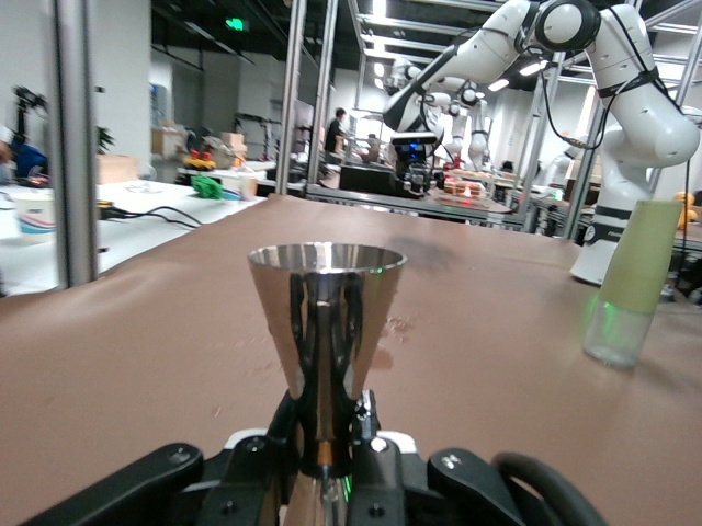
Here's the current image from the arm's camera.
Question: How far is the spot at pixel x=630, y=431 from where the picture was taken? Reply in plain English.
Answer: In camera coordinates, the spot at pixel x=630, y=431 has a depth of 0.449 metres.

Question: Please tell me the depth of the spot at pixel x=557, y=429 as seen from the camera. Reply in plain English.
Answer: The image puts the spot at pixel x=557, y=429 at a depth of 0.435 metres.

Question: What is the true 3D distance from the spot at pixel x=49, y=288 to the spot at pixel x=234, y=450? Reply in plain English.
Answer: The vector from the spot at pixel x=49, y=288 to the spot at pixel x=234, y=450 has a length of 0.639 metres.

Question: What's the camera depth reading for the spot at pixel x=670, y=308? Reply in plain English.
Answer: From the viewpoint of this photo, the spot at pixel x=670, y=308 is 0.923 metres away.

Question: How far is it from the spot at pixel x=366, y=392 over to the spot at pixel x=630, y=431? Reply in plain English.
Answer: Measured point to point, the spot at pixel x=366, y=392 and the spot at pixel x=630, y=431 are 0.426 metres apart.

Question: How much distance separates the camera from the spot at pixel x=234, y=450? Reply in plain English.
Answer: The z-distance from the camera to the spot at pixel x=234, y=450 is 0.117 metres.

